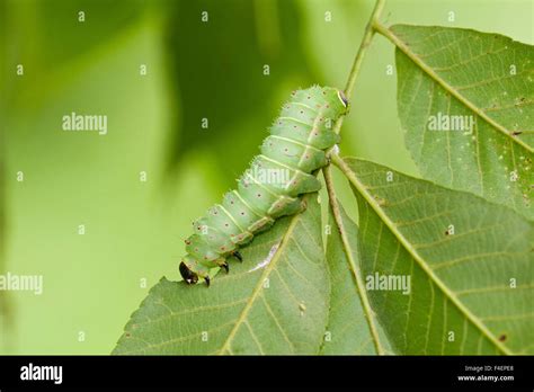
the green leaflet at <245, 300> observed depth = 0.272 metres
